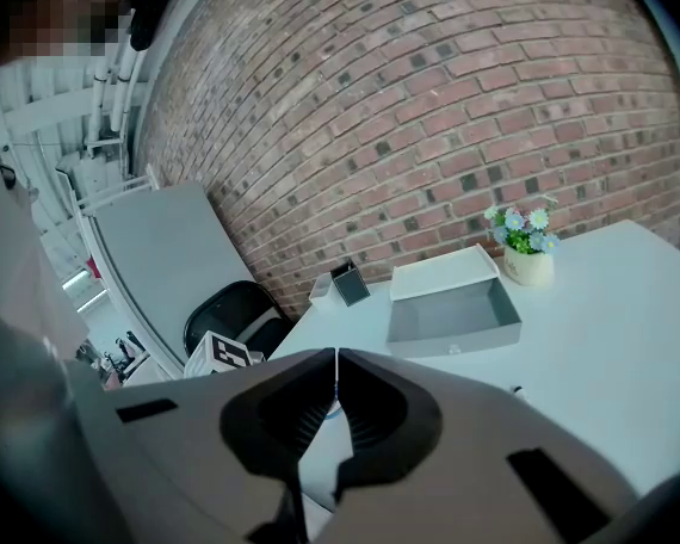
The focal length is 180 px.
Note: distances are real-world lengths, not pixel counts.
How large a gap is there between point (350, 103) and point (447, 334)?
0.64 metres

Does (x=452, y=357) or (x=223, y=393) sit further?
(x=452, y=357)

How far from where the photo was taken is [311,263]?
75.3 centimetres

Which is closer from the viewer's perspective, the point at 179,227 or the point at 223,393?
the point at 223,393

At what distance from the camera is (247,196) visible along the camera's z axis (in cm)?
70.0

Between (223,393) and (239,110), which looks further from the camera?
(239,110)

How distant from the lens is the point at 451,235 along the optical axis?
480 mm

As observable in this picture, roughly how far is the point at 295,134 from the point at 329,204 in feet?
0.88

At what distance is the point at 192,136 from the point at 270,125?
0.58 metres

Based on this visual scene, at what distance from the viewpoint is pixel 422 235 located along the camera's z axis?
518 millimetres

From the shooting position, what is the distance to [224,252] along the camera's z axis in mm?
755

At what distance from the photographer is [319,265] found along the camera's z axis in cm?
74.5

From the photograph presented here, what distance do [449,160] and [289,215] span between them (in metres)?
0.57

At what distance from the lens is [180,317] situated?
1.769ft

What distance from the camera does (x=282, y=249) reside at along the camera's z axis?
0.78 m

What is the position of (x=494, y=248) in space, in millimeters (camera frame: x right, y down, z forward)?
(467, -64, 441)

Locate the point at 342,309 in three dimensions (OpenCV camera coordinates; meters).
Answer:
(0.010, 0.130, 0.614)
